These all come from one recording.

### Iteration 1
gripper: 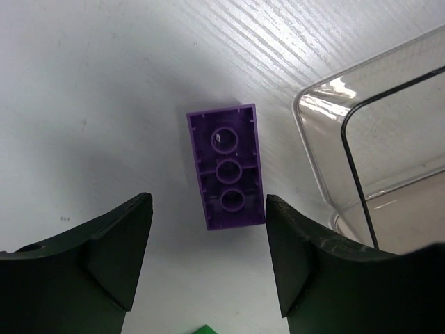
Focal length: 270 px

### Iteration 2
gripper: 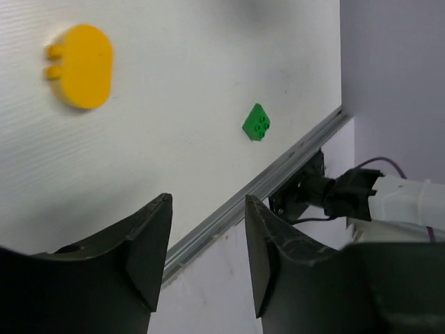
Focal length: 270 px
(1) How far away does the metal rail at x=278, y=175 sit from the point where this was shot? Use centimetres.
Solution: 50.4
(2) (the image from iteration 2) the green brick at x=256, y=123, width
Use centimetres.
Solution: 3.6
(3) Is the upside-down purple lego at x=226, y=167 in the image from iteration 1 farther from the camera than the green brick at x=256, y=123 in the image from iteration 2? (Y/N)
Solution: N
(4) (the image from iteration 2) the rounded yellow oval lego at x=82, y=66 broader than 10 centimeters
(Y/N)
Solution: N
